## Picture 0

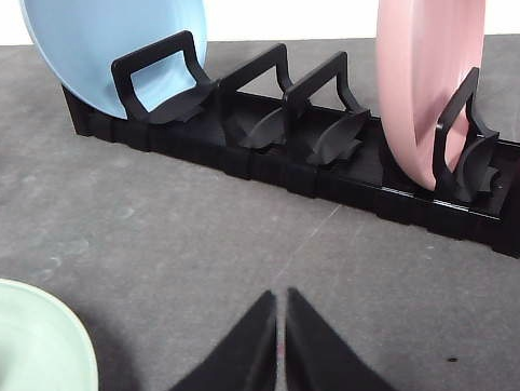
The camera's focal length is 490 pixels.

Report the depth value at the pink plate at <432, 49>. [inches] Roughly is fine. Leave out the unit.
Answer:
14
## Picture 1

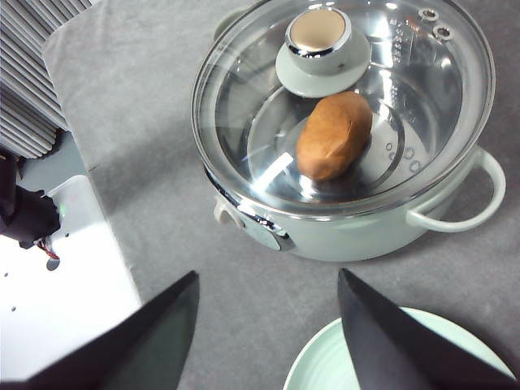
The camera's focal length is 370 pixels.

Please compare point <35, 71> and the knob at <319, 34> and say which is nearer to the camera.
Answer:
knob at <319, 34>
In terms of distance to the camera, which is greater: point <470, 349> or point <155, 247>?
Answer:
point <155, 247>
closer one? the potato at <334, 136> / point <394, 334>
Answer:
point <394, 334>
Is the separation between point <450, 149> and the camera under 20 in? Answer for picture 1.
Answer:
yes
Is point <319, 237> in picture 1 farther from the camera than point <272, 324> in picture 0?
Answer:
yes
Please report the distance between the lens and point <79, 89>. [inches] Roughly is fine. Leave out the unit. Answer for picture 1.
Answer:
23
